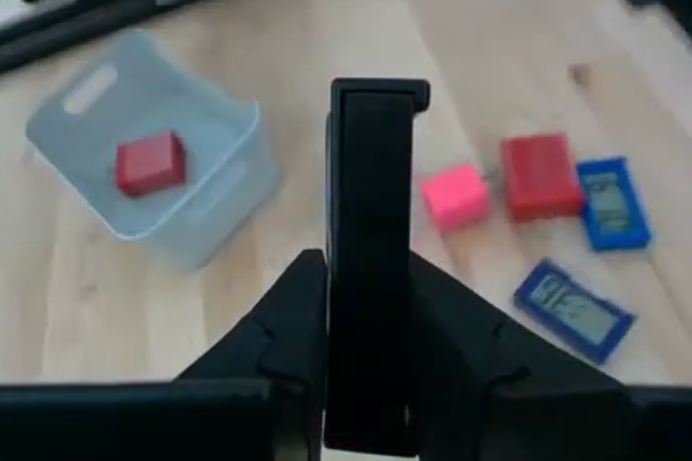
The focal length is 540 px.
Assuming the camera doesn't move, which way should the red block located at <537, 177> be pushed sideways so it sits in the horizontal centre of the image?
Left
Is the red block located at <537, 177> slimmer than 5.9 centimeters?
Yes
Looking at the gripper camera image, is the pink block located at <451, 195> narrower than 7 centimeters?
Yes
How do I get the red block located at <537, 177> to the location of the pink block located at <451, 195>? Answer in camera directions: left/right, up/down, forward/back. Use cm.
Left 5.7 centimeters, down 1.3 centimeters, forward 0.6 centimeters
